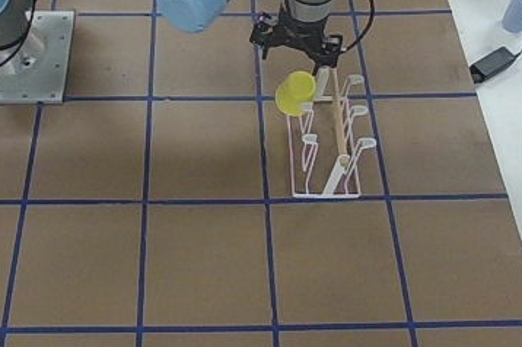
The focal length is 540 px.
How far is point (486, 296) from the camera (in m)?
0.966
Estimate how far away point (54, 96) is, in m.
1.178
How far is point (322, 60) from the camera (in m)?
0.895
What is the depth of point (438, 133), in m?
1.131
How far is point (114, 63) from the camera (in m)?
1.227
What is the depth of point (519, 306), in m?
0.956
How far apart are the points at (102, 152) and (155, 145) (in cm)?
10.9
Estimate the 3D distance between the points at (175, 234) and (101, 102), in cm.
34.3
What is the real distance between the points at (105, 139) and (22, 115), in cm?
19.3
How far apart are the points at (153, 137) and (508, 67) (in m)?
0.874
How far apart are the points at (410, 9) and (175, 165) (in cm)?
69.5
